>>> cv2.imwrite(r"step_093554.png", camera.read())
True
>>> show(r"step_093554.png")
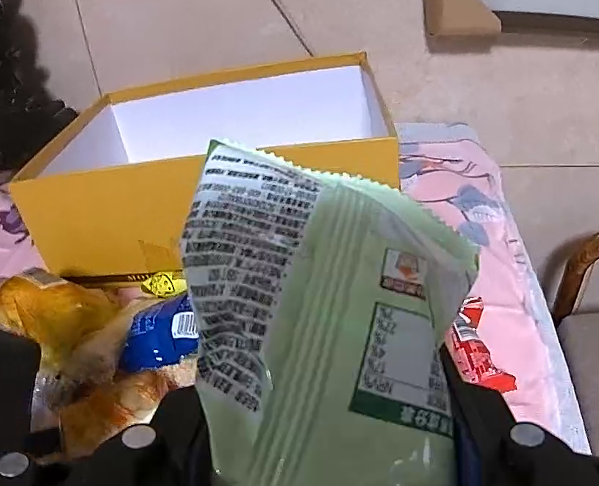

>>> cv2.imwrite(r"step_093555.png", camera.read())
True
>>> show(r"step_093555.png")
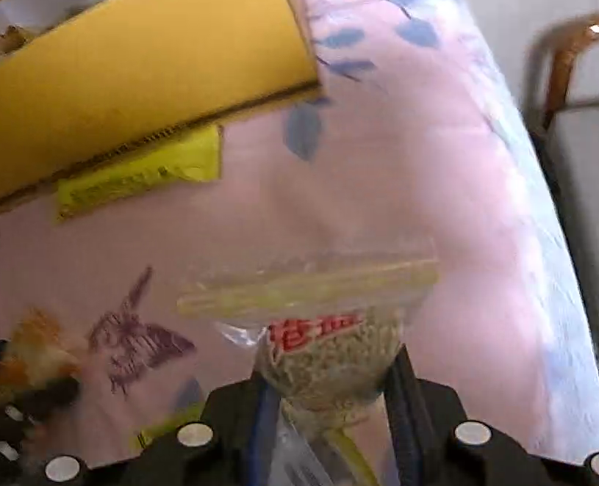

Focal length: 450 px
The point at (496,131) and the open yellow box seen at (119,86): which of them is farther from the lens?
the open yellow box seen at (119,86)
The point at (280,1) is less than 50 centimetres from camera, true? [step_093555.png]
yes
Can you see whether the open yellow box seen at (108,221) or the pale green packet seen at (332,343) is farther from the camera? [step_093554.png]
the open yellow box
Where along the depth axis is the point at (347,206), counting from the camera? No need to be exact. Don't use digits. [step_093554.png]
eleven centimetres
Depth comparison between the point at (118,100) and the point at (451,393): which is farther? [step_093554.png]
the point at (118,100)
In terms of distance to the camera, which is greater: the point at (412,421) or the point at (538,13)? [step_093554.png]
the point at (538,13)
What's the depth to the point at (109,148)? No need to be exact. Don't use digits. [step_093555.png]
thirty-four centimetres
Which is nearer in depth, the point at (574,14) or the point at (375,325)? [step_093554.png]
the point at (375,325)
